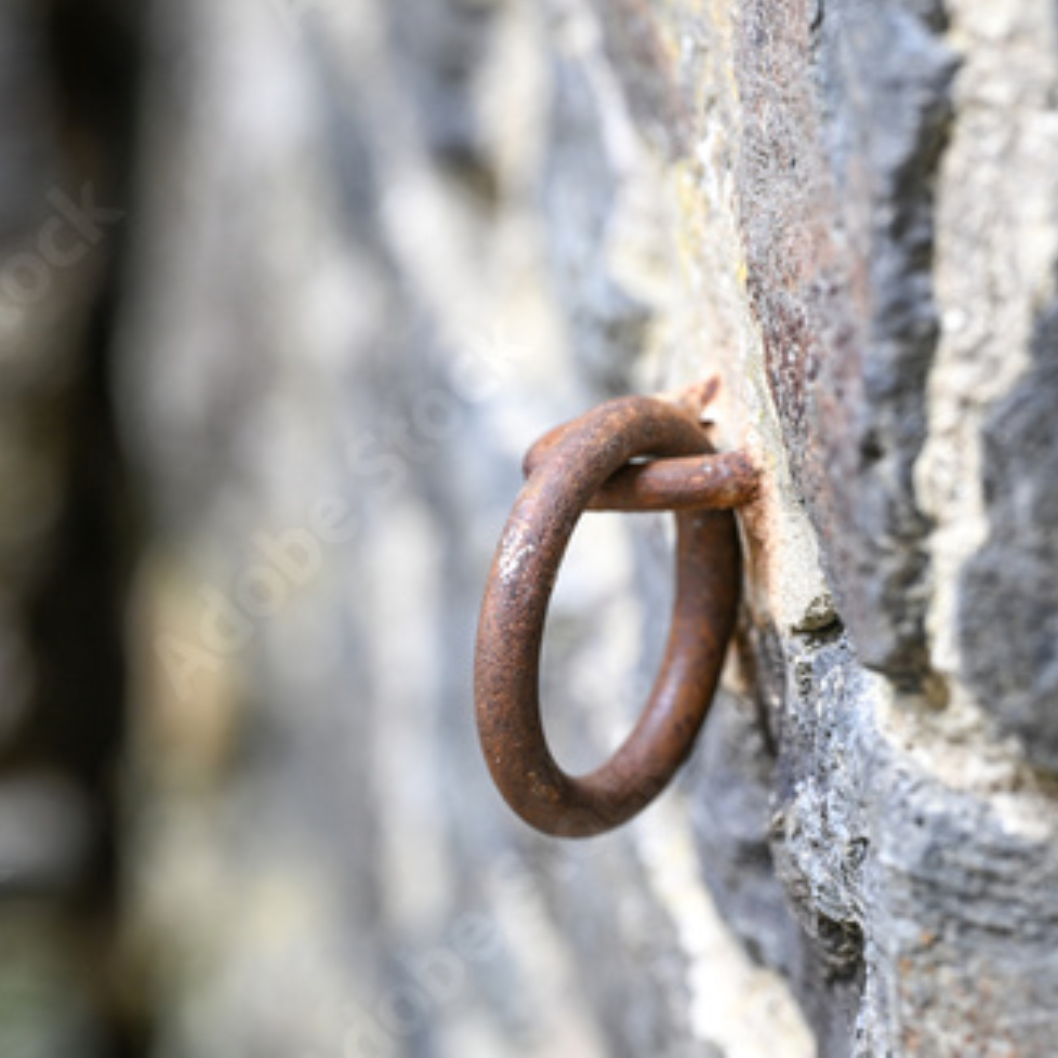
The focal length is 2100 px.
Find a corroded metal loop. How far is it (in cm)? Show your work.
Position in the image: (530, 585)
Edges: (556, 832), (657, 400)
Span in pixels = √((657 - 556)² + (832 - 400)²) = 444 px
True span ≈ 7.8 cm
Depth = focal length × true span / span in pixels = 2100 × 7.8 / 444 = 36.9 cm
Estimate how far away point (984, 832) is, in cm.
31.1
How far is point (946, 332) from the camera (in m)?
0.301
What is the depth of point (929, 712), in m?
0.319
